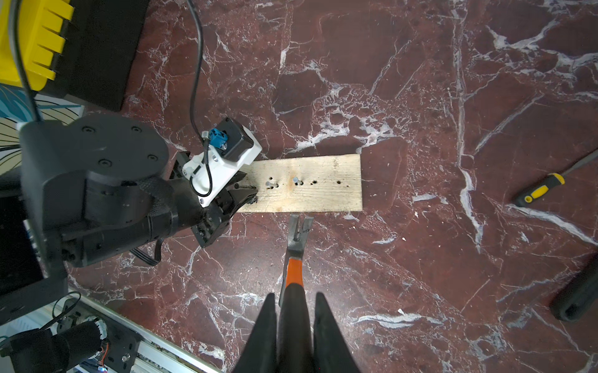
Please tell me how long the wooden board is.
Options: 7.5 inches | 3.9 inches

7.5 inches

